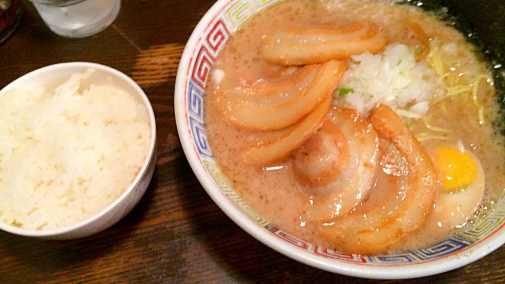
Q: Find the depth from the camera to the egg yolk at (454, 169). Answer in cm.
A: Roughly 28.5 centimeters.
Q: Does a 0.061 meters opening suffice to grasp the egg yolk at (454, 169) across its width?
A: Yep.
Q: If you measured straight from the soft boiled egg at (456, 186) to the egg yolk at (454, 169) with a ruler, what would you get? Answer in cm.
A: Somewhere around 1.0 centimeters.
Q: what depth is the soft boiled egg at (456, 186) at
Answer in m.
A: Around 0.282 meters.
